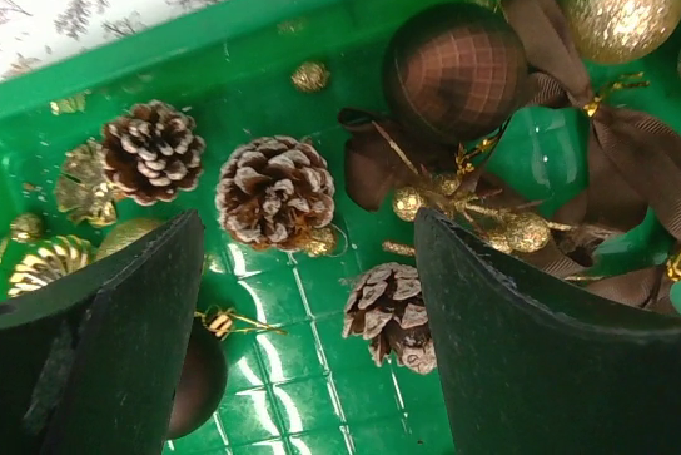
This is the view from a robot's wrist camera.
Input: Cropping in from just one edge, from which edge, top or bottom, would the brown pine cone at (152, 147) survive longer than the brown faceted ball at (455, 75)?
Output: top
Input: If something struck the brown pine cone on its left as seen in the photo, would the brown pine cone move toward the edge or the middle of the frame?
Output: the middle
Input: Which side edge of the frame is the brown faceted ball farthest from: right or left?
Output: left
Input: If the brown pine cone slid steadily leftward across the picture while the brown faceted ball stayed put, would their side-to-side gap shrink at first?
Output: no
